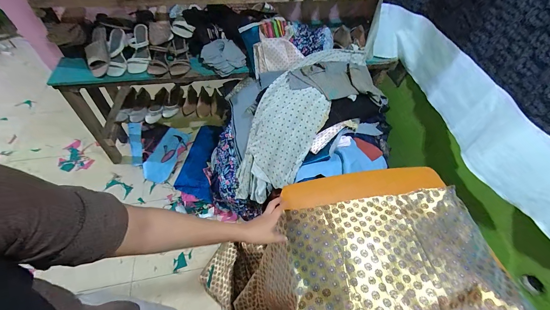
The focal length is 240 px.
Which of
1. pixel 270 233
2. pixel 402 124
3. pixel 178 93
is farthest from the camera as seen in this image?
pixel 178 93

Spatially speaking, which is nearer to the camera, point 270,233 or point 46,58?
point 270,233

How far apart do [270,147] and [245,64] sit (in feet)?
1.372

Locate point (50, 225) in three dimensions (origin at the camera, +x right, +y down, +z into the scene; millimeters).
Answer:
(-211, 66, 227)

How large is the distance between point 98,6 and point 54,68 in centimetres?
33.6

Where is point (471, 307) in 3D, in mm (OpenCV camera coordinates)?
(365, 284, 450)

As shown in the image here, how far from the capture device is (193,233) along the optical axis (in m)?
0.424

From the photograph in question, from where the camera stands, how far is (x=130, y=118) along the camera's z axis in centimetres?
131.9

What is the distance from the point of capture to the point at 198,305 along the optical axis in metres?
1.047

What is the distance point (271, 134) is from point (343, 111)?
0.311 meters

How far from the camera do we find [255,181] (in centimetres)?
97.8

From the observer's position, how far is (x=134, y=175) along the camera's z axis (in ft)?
4.733

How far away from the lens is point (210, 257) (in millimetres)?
1152

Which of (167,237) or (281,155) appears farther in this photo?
(281,155)

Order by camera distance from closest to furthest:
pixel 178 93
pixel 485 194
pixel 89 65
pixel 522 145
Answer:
pixel 522 145
pixel 485 194
pixel 89 65
pixel 178 93

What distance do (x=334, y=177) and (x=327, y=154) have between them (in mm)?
172

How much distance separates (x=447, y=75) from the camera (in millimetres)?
951

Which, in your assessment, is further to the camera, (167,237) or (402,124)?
(402,124)

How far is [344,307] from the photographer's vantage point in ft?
1.508

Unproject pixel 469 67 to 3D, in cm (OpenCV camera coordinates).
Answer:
(68.7, -30.9, 85.3)

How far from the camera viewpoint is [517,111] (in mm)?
691

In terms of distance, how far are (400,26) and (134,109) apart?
4.516 feet

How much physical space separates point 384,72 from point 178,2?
1.008 meters
